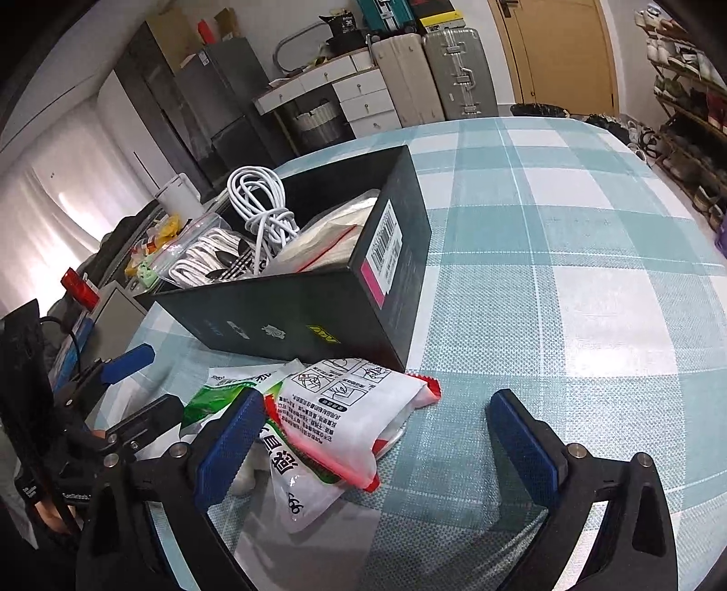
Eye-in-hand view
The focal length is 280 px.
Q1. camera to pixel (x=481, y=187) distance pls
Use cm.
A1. 22.6

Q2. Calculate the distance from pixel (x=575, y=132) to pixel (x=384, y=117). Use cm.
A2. 163.6

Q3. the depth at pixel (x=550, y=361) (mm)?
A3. 117

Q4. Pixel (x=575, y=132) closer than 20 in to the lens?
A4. yes

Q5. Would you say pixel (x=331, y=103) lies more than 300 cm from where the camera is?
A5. no

